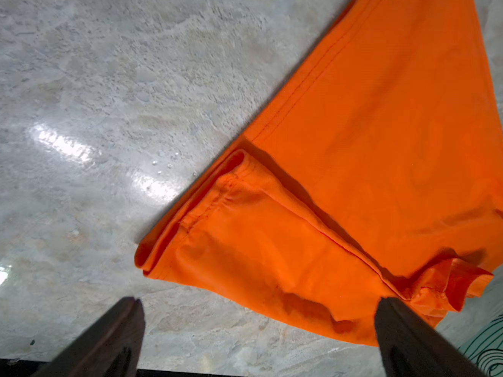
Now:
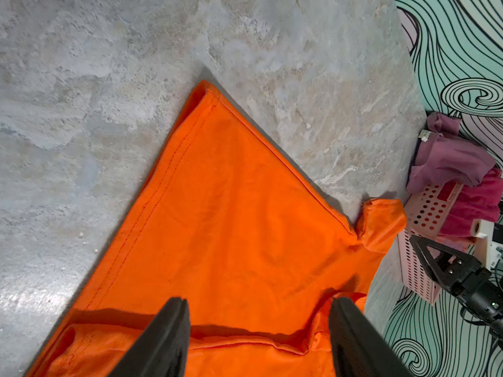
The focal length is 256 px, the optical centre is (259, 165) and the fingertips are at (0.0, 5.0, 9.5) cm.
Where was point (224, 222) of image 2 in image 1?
[387, 110]
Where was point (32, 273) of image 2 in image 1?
[222, 82]
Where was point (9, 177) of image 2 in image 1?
out of view
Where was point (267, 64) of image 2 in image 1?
out of view
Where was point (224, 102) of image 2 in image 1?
out of view
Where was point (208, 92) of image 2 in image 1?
out of view
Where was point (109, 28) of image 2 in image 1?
out of view
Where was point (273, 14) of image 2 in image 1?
out of view
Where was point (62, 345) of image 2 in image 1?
[230, 165]
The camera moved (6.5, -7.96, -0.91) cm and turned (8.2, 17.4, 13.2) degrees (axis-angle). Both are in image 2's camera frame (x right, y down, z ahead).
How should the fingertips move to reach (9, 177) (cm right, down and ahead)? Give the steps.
Match in image 1: out of view, so can't triangulate
Depth ≈ 14.5 cm
Right of the camera = (x - centre x) * depth / focal length = (9 - 259) * 14.5 / 256 = -14.2 cm
Down from the camera = (y - centre y) * depth / focal length = (177 - 165) * 14.5 / 256 = 0.7 cm
From the fingertips = (right, down, depth) - fingertips = (-14.2, 0.7, 14.5) - (0.0, 5.0, 9.5) = (-14.2, -4.3, 5.0) cm
Between the fingers? no
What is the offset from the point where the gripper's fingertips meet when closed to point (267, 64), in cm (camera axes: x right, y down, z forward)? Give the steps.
Match in image 1: out of view, so can't triangulate
Depth ≈ 24.2 cm
Right of the camera ≈ 0.7 cm
Down from the camera ≈ -9.0 cm
From the fingertips = (right, down, depth) - fingertips = (0.7, -9.0, 24.2) - (0.0, 5.0, 9.5) = (0.7, -14.0, 14.7) cm
Between the fingers? no
